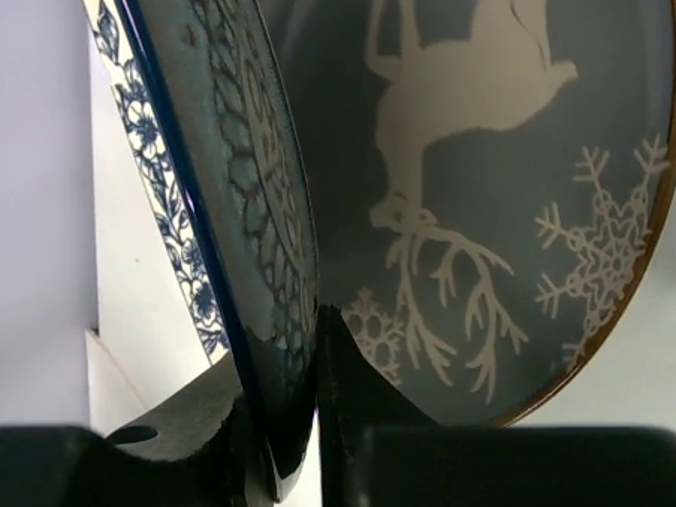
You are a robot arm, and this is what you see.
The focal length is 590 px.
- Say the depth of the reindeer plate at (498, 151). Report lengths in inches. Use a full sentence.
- From where the picture was taken, the reindeer plate at (498, 151) is about 5.8 inches away.
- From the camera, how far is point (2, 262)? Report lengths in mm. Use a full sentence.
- From where the picture was taken, point (2, 262) is about 545 millimeters away.
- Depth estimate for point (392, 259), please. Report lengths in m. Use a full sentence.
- Measured from the camera, point (392, 259) is 0.192 meters away.
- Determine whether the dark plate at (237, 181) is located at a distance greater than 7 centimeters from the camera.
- Yes.
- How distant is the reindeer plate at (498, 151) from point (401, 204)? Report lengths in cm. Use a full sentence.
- Going straight from point (401, 204) to the reindeer plate at (498, 151) covers 4.3 centimeters.
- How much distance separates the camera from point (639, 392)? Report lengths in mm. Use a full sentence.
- The estimated depth of point (639, 392) from the camera is 165 millimeters.
